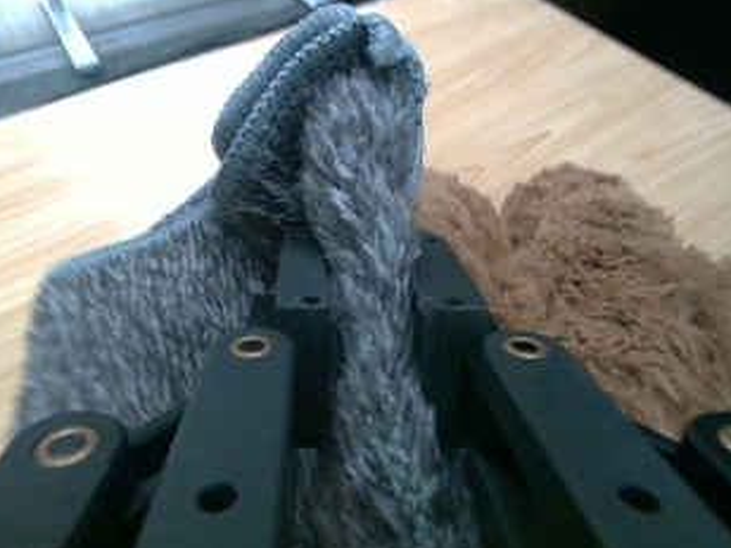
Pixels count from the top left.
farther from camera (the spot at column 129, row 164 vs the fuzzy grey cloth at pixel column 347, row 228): The spot at column 129, row 164.
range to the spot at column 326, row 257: 3.9 inches.
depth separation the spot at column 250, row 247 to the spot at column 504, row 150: 9.5 inches.
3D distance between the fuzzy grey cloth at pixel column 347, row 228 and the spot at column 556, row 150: 12.8 inches.
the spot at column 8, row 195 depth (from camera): 12.0 inches.
